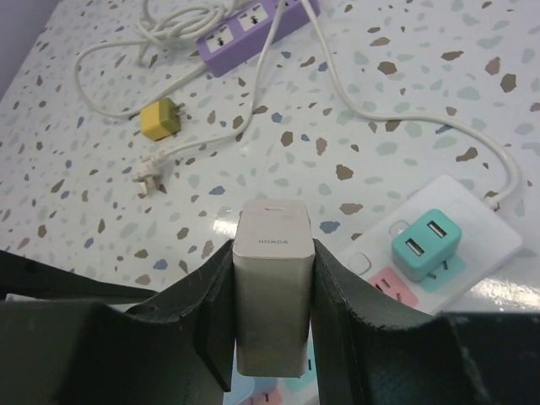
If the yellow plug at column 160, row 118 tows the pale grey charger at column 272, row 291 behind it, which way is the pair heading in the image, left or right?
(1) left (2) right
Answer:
1
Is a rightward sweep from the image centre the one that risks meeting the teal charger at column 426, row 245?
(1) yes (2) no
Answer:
1
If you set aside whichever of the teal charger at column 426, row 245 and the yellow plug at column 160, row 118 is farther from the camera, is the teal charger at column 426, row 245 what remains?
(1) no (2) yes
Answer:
2
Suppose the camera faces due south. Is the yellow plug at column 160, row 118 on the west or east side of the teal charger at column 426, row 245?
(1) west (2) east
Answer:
2
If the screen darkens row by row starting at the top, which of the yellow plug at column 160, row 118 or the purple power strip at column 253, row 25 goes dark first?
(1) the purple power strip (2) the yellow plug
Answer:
1
